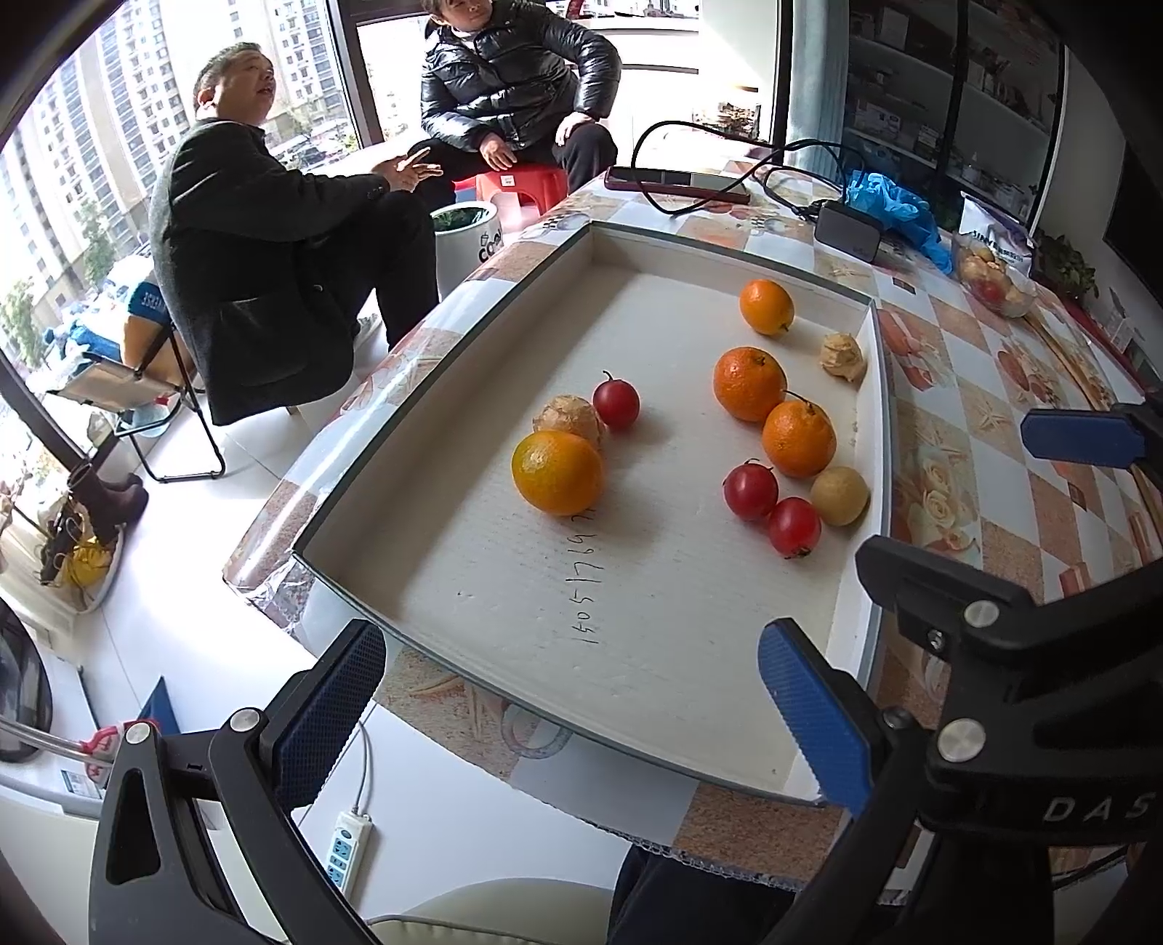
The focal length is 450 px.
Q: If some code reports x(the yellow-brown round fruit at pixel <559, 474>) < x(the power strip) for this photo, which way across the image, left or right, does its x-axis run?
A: left
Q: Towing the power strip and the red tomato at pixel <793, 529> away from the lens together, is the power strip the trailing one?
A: no
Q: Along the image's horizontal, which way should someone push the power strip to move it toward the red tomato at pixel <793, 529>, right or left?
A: right
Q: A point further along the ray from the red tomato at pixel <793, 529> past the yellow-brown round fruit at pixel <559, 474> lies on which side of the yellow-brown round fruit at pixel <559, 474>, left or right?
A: left
